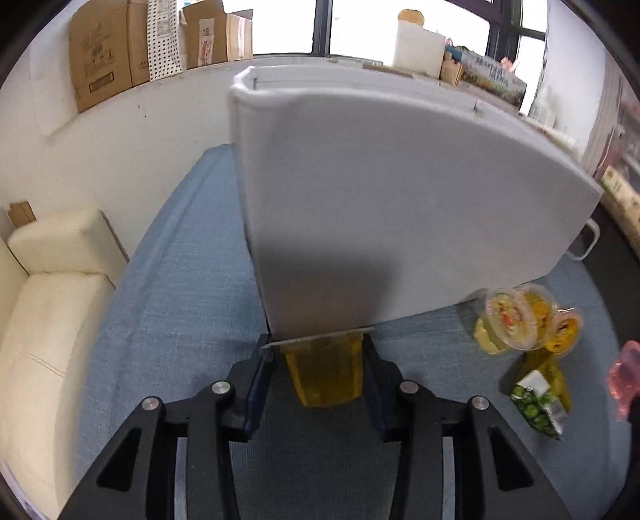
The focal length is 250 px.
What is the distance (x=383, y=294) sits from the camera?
0.377ft

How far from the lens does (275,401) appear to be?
0.112 m

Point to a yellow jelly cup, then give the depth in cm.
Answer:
(326, 372), 9.8 cm

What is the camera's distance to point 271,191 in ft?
0.198

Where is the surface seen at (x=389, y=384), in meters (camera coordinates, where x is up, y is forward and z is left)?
(-0.040, 0.082, -0.027)

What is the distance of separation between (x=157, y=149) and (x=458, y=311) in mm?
530

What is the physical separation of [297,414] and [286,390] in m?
0.014

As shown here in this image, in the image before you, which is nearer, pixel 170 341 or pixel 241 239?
pixel 170 341

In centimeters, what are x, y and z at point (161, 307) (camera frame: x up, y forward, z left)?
(-2.1, 14.0, 10.2)

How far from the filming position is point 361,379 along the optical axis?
0.104m

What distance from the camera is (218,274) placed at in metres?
0.160

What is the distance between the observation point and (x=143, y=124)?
0.309 m

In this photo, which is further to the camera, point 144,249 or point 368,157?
point 144,249

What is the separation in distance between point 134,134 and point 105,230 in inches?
11.51

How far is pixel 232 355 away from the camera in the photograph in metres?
0.126

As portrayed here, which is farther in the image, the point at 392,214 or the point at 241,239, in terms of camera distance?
the point at 241,239

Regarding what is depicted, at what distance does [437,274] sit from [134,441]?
0.143 metres

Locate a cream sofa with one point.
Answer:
[52, 304]

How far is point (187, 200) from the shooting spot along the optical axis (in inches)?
8.53
